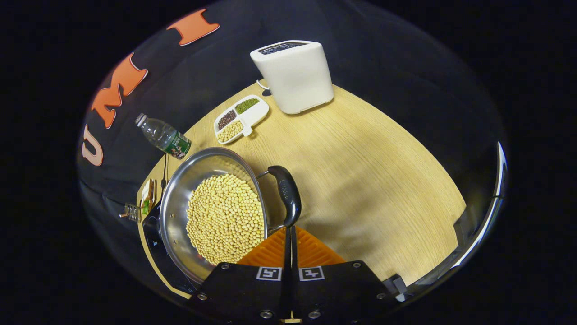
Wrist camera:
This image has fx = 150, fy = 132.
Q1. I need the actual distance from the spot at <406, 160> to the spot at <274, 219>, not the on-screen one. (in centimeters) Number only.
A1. 22.6

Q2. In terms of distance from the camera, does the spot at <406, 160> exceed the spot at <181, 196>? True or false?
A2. False

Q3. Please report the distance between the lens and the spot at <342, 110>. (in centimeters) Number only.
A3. 25.4

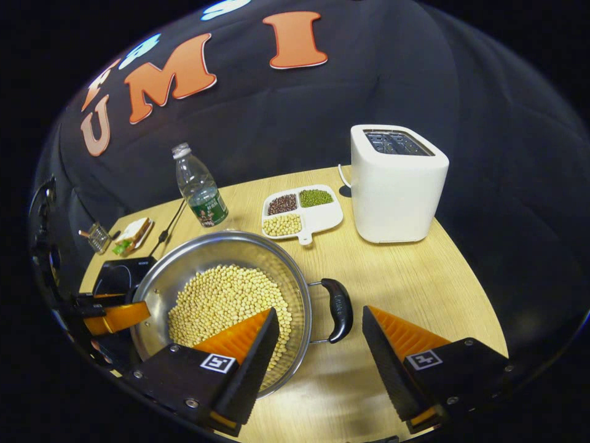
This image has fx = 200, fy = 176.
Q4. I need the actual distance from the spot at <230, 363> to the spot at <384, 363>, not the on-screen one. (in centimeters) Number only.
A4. 8.0

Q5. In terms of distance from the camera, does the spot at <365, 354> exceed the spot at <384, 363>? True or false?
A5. True

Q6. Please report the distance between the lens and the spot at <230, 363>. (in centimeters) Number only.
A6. 6.3

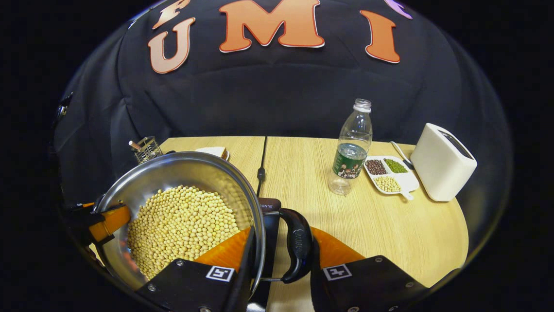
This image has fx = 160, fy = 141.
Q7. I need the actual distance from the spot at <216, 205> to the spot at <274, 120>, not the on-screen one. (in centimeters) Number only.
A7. 44.6

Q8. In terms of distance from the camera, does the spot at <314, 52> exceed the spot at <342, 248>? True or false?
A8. True

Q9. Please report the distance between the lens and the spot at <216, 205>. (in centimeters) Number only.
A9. 19.0

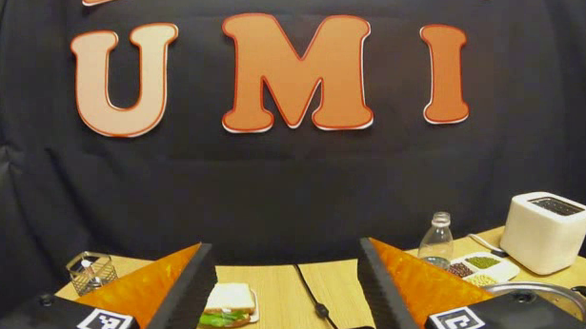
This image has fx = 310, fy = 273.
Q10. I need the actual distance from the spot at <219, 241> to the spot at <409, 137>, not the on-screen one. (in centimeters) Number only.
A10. 52.0

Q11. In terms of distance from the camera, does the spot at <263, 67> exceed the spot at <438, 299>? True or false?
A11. True

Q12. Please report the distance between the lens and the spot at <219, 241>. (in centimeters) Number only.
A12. 67.0

